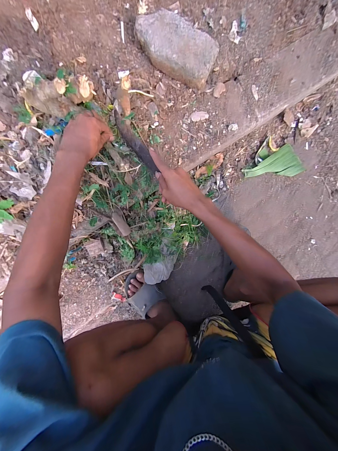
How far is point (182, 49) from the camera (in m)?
0.423
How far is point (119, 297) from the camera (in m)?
0.598
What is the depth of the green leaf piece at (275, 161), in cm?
64.8
